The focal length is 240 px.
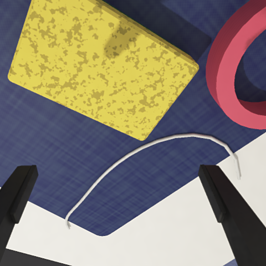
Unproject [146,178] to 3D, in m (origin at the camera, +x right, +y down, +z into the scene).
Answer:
(0.015, 0.050, 0.263)

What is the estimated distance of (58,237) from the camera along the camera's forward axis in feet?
1.036

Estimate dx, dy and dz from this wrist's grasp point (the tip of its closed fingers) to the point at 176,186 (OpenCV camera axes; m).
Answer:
(0.057, 0.043, 0.160)

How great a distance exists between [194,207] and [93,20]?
0.800 ft

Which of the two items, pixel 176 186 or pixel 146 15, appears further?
pixel 176 186

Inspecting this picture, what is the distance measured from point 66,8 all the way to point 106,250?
317 millimetres

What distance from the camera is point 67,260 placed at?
1.150 ft

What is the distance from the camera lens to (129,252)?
1.142 ft

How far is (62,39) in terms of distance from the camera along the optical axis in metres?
0.148

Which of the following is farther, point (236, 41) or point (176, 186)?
point (176, 186)

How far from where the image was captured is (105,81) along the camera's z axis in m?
0.166

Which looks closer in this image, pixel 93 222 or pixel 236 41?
pixel 236 41

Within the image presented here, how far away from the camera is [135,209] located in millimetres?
291

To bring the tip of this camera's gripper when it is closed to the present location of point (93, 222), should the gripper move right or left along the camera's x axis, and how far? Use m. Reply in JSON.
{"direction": "left", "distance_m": 0.044}

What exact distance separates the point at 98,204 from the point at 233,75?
0.200 m

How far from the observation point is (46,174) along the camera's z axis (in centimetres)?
24.9

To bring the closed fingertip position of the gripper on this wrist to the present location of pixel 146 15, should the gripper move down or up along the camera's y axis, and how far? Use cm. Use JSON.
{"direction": "up", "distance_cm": 10.1}

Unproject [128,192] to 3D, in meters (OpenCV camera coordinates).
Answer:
(-0.006, 0.069, 0.273)

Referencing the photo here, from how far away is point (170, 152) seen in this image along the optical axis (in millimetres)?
243

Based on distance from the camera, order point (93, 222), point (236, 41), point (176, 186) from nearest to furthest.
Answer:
point (236, 41), point (176, 186), point (93, 222)

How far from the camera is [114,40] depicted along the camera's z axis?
151mm

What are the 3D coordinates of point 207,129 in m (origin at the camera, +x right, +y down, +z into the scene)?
(0.070, -0.003, 0.231)

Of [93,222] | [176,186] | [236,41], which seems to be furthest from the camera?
[93,222]

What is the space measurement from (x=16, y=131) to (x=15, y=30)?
0.297ft

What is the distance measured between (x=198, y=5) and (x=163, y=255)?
0.332 metres

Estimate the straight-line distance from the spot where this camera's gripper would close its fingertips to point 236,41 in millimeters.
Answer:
119

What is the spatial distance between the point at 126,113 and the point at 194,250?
0.271m
